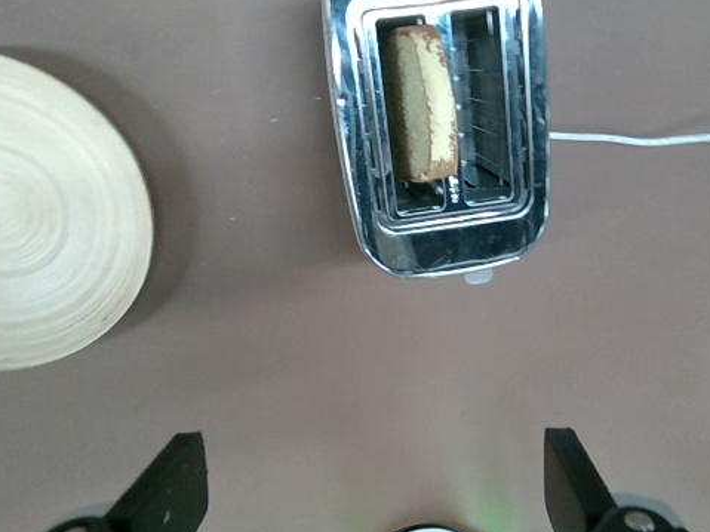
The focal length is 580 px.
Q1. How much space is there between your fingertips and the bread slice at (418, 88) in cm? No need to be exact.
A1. I'd put it at 26 centimetres.

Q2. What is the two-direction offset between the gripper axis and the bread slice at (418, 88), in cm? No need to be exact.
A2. It's 2 centimetres to the right and 13 centimetres up in the gripper's frame.

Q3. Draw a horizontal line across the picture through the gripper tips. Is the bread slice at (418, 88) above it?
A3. Yes.

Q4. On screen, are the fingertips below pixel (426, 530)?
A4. No.

